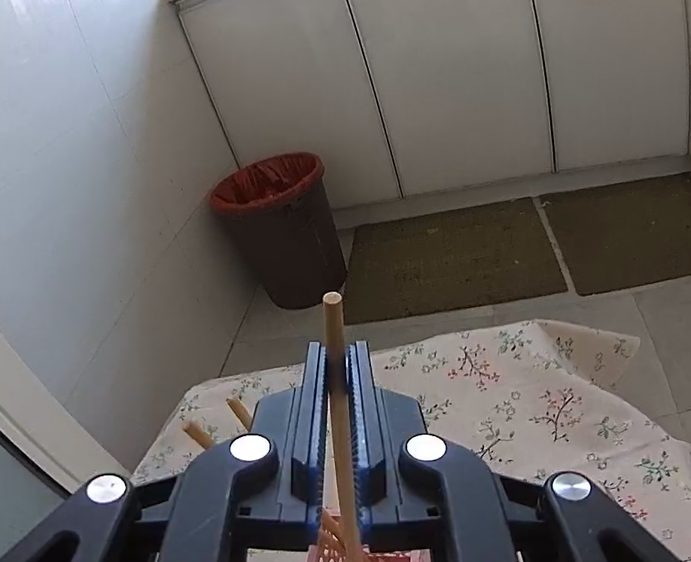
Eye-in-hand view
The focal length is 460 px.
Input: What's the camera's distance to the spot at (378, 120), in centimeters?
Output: About 104.6 centimeters.
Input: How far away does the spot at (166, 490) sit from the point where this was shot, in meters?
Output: About 0.074 meters.
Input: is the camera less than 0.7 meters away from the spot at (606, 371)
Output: Yep.
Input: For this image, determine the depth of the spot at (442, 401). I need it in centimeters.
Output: About 46.2 centimeters.
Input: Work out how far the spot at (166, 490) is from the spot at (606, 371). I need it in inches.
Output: About 22.5 inches.
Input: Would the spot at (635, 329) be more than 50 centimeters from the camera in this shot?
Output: Yep.
